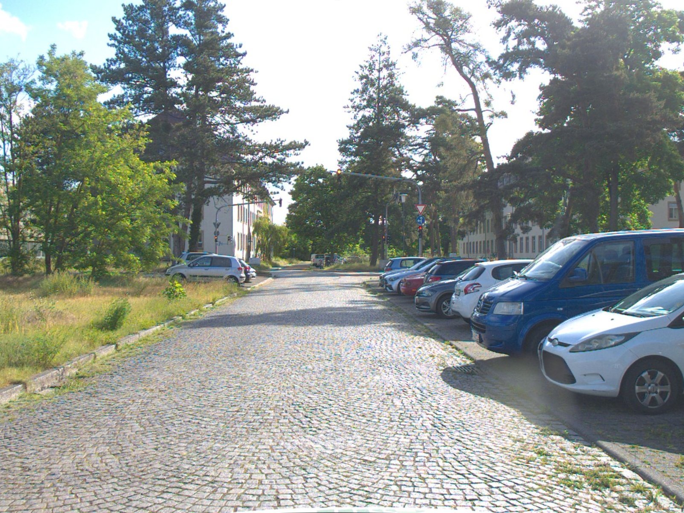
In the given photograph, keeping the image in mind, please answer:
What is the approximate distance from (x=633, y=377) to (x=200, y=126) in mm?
47480

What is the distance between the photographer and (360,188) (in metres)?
77.6

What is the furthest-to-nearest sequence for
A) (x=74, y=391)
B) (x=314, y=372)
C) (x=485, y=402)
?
(x=314, y=372) → (x=74, y=391) → (x=485, y=402)

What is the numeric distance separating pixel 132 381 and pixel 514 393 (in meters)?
4.80

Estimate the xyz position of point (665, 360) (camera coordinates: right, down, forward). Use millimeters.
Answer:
(3425, 1047, 7359)

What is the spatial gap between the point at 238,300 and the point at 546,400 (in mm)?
18240

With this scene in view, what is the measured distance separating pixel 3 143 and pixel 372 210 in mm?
48132

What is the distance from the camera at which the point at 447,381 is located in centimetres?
904

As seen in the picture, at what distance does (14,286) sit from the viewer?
2709 centimetres

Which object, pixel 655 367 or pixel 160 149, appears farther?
pixel 160 149

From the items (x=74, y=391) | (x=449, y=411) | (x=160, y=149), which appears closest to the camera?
(x=449, y=411)

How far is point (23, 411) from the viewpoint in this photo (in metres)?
7.28

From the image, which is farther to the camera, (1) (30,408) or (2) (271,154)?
(2) (271,154)

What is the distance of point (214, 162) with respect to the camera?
51.5 meters

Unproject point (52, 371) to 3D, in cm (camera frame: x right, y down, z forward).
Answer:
(-387, 147, 919)

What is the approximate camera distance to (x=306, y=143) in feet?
178

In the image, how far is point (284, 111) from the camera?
5468 cm

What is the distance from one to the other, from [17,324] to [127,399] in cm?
518

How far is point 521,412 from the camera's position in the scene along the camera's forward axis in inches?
290

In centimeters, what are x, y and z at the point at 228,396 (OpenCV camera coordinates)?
(-125, 148, 760)

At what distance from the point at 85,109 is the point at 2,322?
23346mm

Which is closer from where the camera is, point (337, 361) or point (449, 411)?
point (449, 411)

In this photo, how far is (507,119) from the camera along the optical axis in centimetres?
4961
